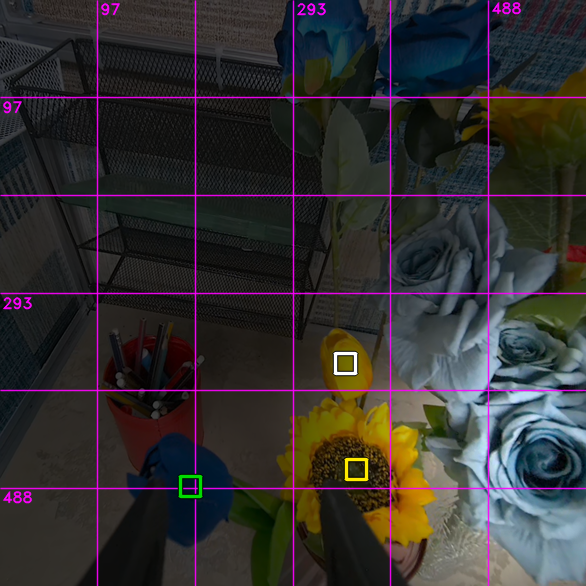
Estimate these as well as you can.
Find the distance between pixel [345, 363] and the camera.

8.9 in

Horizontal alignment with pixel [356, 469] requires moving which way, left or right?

Right

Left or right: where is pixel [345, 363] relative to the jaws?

Right

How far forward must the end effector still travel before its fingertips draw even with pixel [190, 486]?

0.9 in

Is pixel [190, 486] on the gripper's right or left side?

Left

